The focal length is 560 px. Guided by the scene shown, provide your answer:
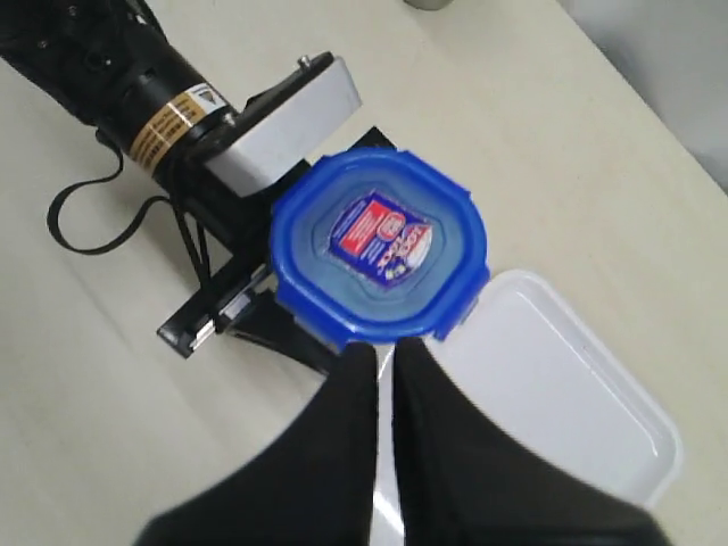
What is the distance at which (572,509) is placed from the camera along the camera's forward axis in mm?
56

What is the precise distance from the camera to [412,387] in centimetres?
9.2

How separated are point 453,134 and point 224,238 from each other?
0.893 ft

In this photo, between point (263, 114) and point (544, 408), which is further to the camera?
point (544, 408)

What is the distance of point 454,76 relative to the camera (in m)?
0.523

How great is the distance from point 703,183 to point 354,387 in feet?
1.875

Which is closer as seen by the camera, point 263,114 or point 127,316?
point 263,114

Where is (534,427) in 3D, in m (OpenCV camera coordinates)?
(0.131, 0.136, 0.431)

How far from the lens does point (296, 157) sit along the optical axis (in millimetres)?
255

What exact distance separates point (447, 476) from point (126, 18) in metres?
0.270

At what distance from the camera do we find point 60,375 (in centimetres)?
37.2

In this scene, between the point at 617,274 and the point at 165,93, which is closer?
the point at 165,93

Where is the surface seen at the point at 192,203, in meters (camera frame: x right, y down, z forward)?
(-0.088, -0.024, 0.291)

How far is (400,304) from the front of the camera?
0.798 feet

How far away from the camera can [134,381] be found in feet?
1.249

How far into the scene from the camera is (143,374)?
0.383 metres

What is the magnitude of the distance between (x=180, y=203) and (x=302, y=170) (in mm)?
69
